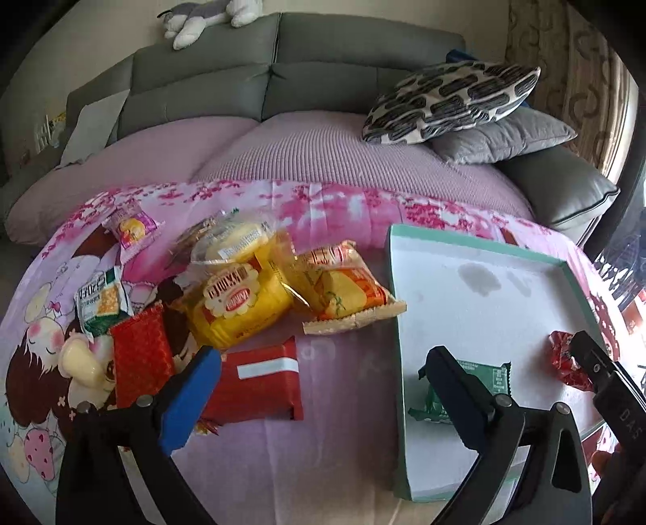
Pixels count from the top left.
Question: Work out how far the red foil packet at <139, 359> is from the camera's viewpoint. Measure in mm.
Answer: 138

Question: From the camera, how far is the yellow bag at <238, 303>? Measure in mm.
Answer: 148

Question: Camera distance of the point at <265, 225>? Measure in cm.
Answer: 18.5

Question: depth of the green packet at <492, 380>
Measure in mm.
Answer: 129

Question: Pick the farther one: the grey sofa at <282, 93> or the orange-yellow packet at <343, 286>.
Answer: grey sofa

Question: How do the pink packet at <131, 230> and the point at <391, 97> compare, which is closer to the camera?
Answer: pink packet at <131, 230>

